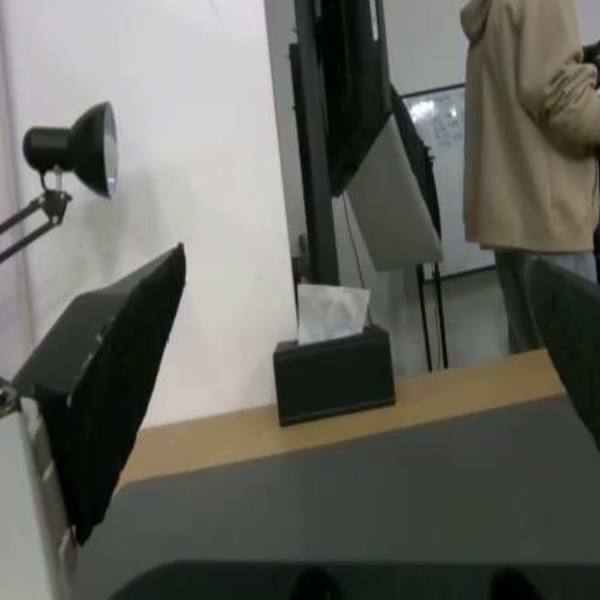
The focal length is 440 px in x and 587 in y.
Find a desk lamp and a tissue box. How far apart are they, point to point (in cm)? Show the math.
Desk lamp: at (71, 149), depth: about 71.6 cm
Tissue box: at (335, 385), depth: about 73.7 cm
Difference across the image: about 52.0 cm
Depth difference = 73.7 - 71.6 = 2.1 cm
Distance = sqrt(difference across the image^2 + depth difference^2) = sqrt(52.0^2 + 2.1^2) = 52.0 cm
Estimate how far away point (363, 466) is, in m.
0.551
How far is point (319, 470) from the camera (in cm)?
55.9
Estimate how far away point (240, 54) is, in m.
0.908
